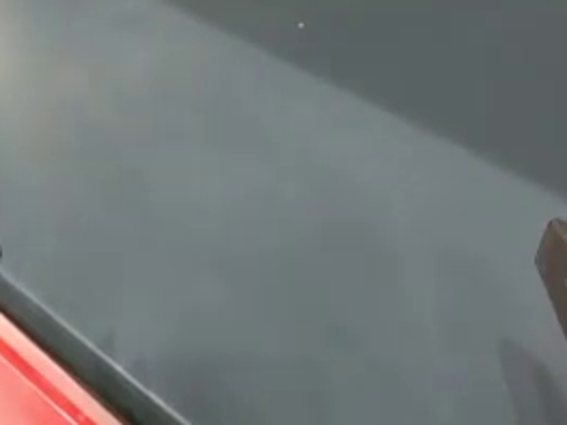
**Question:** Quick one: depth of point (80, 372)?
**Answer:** Its depth is about 18.9 cm.

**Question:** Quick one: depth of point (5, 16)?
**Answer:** Its depth is about 29.2 cm.

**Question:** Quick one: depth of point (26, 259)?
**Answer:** Its depth is about 21.1 cm.

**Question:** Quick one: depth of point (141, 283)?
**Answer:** Its depth is about 20.8 cm.

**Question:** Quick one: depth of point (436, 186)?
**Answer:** Its depth is about 24.1 cm.

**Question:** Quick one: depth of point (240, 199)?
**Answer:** Its depth is about 23.3 cm.

